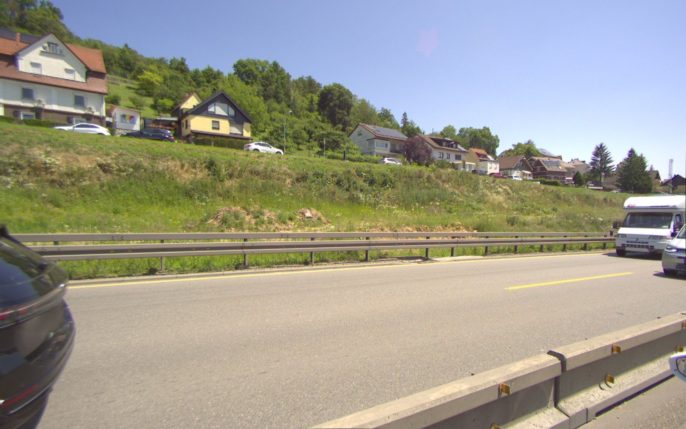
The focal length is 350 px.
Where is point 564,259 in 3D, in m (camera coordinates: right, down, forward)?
(7.99, 1.49, 12.84)

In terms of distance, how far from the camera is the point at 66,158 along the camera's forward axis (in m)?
23.1

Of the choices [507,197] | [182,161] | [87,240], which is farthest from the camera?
[507,197]

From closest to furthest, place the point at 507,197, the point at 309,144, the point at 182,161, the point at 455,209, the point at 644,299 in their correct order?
the point at 644,299
the point at 182,161
the point at 455,209
the point at 507,197
the point at 309,144

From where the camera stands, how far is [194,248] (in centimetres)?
857

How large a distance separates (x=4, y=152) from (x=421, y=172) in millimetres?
35752

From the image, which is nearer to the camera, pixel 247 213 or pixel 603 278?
pixel 603 278

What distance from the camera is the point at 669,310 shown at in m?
5.89

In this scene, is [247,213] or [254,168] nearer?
[247,213]

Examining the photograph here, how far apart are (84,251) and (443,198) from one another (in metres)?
37.4

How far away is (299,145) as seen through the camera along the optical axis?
249ft

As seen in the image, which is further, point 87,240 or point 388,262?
point 388,262

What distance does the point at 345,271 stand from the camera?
912 centimetres

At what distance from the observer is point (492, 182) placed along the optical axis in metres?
51.7

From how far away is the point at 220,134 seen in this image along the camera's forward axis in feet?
171

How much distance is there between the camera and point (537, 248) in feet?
54.3

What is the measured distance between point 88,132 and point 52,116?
18642 millimetres

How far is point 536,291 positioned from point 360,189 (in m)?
27.0

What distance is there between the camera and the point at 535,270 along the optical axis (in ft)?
32.7

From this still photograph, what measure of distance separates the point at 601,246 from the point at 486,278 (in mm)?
14561

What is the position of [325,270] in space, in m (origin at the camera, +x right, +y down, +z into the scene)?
(-0.53, 1.34, 9.14)

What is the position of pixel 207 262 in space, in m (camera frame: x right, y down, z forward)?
(-3.56, 1.13, 9.10)

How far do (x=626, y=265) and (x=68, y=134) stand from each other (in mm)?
35084
